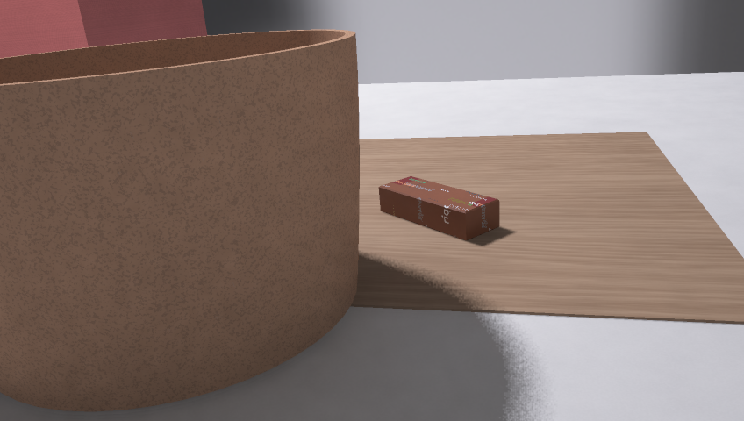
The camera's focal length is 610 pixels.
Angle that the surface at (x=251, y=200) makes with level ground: 86°
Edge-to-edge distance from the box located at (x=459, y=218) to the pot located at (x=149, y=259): 56 millimetres
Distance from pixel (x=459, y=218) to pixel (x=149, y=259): 197 millimetres
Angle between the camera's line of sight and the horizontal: 20°
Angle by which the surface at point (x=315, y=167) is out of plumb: 4°
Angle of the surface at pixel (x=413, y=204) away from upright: 0°
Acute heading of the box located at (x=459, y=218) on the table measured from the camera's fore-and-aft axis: 36°
